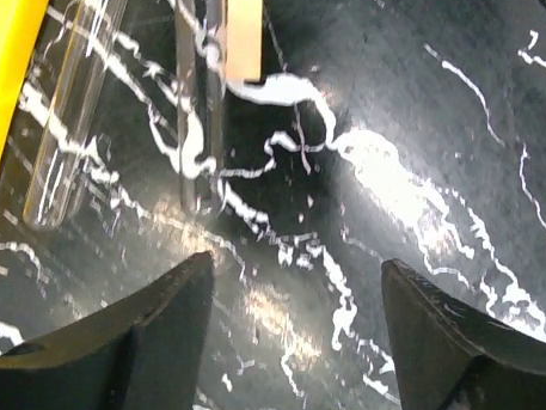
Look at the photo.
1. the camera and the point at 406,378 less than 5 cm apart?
Nope
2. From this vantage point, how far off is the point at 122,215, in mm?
About 201 mm
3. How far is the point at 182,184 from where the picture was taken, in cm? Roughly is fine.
About 20 cm
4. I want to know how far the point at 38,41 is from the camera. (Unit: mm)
About 184 mm
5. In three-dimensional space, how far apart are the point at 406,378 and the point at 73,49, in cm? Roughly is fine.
About 17 cm
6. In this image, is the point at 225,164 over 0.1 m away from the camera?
Yep
